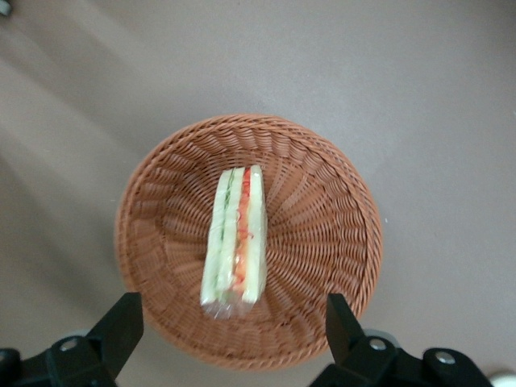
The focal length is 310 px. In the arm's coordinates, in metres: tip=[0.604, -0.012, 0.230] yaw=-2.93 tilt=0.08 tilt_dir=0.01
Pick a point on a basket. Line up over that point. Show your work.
Basket: at (330, 243)
Going straight down, the gripper lands at: (258, 230)
Gap right in the image ≈ 0.081 m
Gap up in the image ≈ -0.036 m
Image right, in the arm's axes = (cos(yaw), sin(yaw)) = (cos(-2.93), sin(-2.93)) = (-0.978, -0.210)
Image up, in the arm's axes = (-sin(yaw), cos(yaw)) = (0.210, -0.978)
Move = gap right × image right + gap up × image up = 0.081 × (-0.978, -0.210) + (-0.036) × (0.210, -0.978) = (-0.087, 0.018) m
New position = tip + move = (0.604, -0.012) + (-0.087, 0.018) = (0.517, 0.006) m
Distance to move = √((-0.087)² + 0.018²) = 0.089 m
Already lined up (within 0.02 m)? 0.089 ≥ 0.02, so no
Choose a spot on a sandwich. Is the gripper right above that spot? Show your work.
Sandwich: at (235, 243)
Going straight down, the gripper lands at: (258, 230)
Gap right in the image ≈ -0.021 m
Gap up in the image ≈ -0.009 m
Image right, in the arm's axes = (cos(yaw), sin(yaw)) = (cos(-2.93), sin(-2.93)) = (-0.978, -0.210)
Image up, in the arm's axes = (-sin(yaw), cos(yaw)) = (0.210, -0.978)
Move = gap right × image right + gap up × image up = -0.021 × (-0.978, -0.210) + (-0.009) × (0.210, -0.978) = (0.019, 0.013) m
New position = tip + move = (0.604, -0.012) + (0.019, 0.013) = (0.623, 0.001) m
Distance to move = √(0.019² + 0.013²) = 0.023 m
Lined up (within 0.02 m)? 0.023 ≥ 0.02, so no
